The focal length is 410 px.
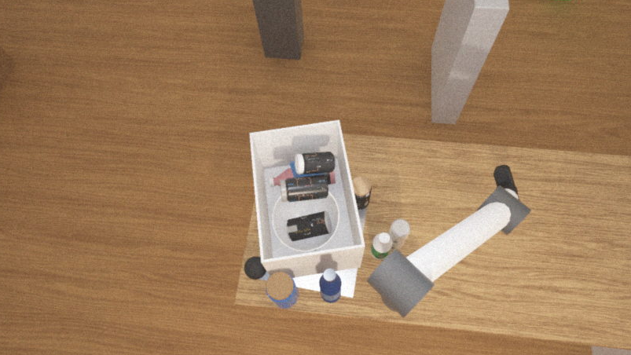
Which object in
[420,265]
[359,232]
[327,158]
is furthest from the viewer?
[327,158]

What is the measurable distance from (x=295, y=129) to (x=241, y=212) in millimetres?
907

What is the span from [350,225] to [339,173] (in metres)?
0.192

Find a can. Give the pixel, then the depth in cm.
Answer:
(309, 226), 116.6 cm

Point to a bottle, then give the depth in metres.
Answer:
[330,286], 1.035 metres

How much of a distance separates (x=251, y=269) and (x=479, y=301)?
2.152ft

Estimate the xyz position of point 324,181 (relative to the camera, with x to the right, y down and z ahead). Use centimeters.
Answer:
(2.6, 1.2, 113.3)

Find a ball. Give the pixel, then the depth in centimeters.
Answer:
[254, 268], 117.4 centimeters

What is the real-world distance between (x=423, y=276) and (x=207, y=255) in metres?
1.376

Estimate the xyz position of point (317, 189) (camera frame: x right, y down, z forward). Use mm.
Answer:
(4, 33, 1129)

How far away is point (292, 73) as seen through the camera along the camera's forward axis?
235.4 centimetres

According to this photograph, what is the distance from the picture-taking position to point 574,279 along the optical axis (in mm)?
1186

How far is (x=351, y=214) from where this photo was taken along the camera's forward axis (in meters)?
1.187

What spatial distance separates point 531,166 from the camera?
1348 mm

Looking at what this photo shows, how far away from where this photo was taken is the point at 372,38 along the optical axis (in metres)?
2.440

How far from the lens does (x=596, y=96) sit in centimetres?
219.8

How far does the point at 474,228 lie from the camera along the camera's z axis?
2.893 ft

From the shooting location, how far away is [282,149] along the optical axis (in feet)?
4.220

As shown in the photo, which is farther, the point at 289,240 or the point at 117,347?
the point at 117,347

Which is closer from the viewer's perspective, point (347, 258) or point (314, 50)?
point (347, 258)

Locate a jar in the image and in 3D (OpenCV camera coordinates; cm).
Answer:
[361, 192], at (13.4, 4.2, 119.9)
